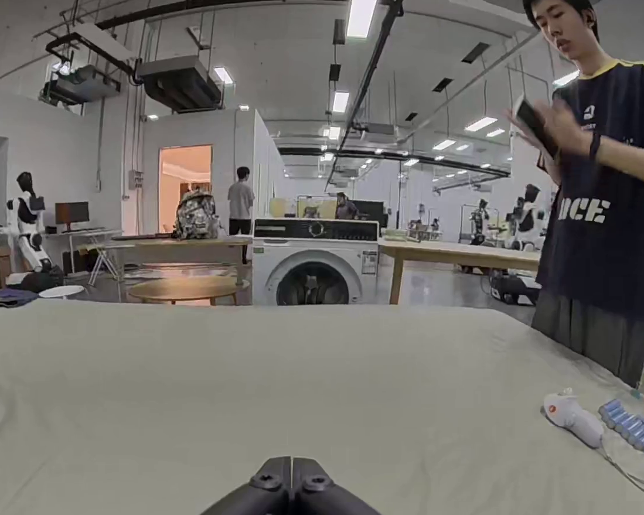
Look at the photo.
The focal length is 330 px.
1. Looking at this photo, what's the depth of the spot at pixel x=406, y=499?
27.7 centimetres
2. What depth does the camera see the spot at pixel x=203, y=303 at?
171.2 centimetres
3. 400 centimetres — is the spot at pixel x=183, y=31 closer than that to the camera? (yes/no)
no
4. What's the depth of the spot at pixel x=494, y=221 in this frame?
619.7 centimetres
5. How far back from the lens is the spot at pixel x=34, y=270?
287.2 centimetres
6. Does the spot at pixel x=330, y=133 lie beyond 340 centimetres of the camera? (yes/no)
yes
